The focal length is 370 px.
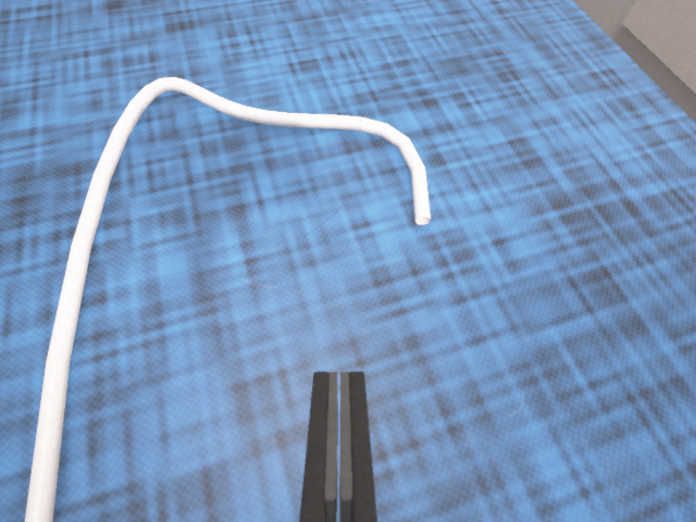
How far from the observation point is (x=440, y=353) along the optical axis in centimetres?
13.8

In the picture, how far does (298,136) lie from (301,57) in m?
0.060

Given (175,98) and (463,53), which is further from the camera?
(463,53)

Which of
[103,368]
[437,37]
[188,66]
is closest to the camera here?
[103,368]

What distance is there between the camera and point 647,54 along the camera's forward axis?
1.242 m

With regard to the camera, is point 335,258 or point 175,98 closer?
point 335,258

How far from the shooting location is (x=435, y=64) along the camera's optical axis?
211 millimetres

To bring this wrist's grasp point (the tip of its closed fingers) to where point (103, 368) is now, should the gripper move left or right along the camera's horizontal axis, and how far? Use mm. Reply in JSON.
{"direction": "left", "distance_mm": 83}

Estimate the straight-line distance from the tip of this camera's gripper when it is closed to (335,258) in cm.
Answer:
6.0

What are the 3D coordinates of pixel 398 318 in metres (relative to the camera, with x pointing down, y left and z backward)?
(0.022, -0.019, -0.143)

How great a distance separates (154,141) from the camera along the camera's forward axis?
17.7cm

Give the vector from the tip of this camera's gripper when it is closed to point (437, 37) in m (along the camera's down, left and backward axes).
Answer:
(-0.175, -0.056, -0.112)

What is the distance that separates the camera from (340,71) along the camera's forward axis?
0.206 meters

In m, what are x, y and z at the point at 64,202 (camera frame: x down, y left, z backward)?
(-0.025, 0.122, -0.160)

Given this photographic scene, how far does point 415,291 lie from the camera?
148 millimetres

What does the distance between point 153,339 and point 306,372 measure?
2.24 inches

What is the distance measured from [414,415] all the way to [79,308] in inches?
5.08

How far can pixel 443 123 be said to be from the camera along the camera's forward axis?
191 mm

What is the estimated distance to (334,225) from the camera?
0.161 m

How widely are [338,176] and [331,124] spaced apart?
0.095 feet

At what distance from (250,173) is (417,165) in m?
0.076

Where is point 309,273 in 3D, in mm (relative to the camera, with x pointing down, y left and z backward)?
(5, 16, -150)

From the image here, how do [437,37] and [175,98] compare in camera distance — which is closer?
[175,98]

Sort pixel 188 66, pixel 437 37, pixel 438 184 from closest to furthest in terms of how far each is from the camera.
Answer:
1. pixel 438 184
2. pixel 188 66
3. pixel 437 37

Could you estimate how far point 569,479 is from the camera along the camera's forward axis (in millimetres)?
121

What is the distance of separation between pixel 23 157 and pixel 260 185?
11.0 cm
